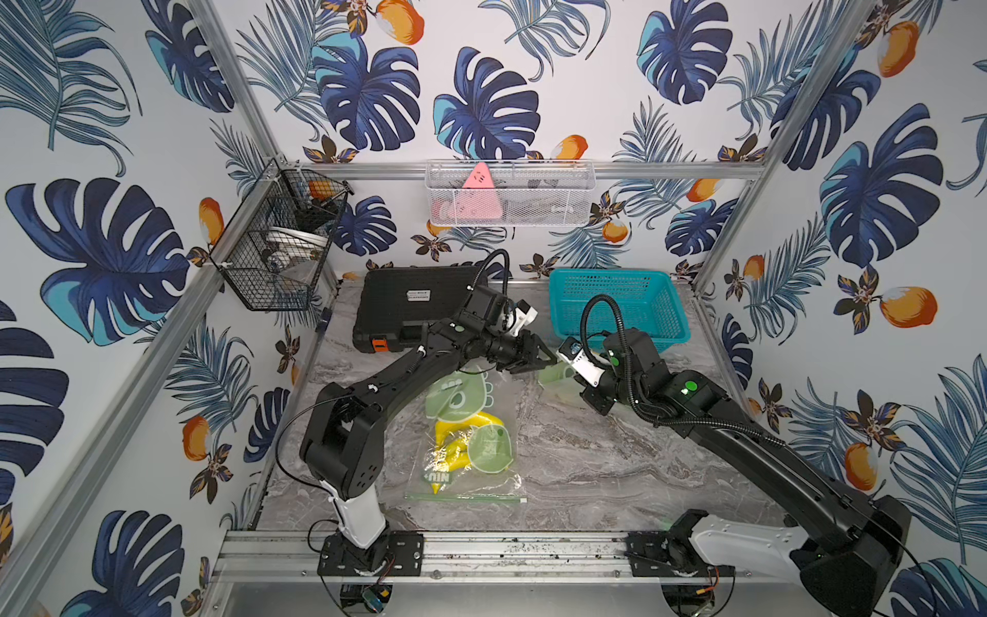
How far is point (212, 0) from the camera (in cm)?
70.8
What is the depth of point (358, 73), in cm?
79.8
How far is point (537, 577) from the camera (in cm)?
74.6
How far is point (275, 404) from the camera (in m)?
0.97
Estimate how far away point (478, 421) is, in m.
0.85
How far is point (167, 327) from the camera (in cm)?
62.2
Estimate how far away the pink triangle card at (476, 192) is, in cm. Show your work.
True span ≈ 12.8 cm
Edge pixels: (476, 164), (476, 219)
Span in pixels = 219 - 164 = 55 px
Focal length ≈ 380 px
Depth = focal length · true span / span in pixels = 380 · 12.8 / 55 = 88.4 cm
